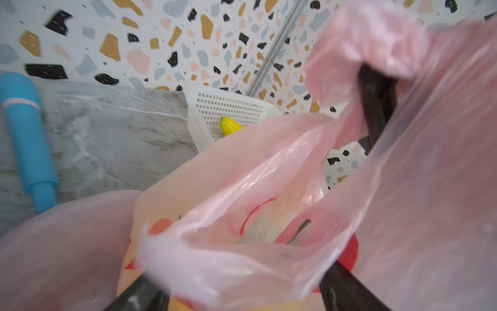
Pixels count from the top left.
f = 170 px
Before grasping the white basket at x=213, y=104, what lateral and vertical alignment move is needed (meters)?
left: 0.088 metres, then up: 0.005 metres
Looking at the image, is the yellow banana situated on the gripper's left or right?
left
Along the approach direction, how far is the yellow banana past the fingertips (meters)?
around 0.406 metres
